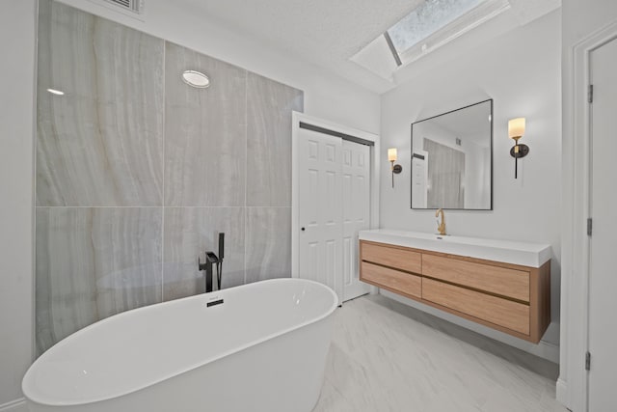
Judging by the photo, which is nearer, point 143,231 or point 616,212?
point 616,212

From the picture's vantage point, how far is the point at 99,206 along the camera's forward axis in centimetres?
148

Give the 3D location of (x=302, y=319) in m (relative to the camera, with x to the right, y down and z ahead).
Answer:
(-0.05, 0.93, 1.86)

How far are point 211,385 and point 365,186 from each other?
2.61 metres

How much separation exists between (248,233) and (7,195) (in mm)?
1417

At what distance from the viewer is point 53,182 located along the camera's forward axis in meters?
1.36

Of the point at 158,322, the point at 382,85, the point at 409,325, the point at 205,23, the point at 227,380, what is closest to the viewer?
the point at 227,380

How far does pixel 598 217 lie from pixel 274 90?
2.44 m

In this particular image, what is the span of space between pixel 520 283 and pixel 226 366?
6.35 feet

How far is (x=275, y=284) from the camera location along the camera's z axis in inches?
75.8

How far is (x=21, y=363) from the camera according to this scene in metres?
1.29

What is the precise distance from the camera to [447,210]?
96.6 inches

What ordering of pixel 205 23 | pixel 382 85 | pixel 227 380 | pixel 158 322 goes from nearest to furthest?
pixel 227 380 → pixel 158 322 → pixel 205 23 → pixel 382 85

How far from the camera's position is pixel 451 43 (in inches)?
87.8

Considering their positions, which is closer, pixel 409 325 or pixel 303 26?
pixel 303 26

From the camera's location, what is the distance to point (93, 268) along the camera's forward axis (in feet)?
4.82

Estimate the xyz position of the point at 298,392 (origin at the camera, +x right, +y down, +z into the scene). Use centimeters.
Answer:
(-6, 102, 125)

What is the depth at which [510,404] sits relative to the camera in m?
1.38

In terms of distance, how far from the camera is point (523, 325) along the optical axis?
1.57 meters

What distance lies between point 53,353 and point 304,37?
8.80 feet

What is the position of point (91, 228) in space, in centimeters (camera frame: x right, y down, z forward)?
(-139, 14, 146)

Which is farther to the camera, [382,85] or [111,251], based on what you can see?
[382,85]

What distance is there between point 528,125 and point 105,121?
3.22 meters
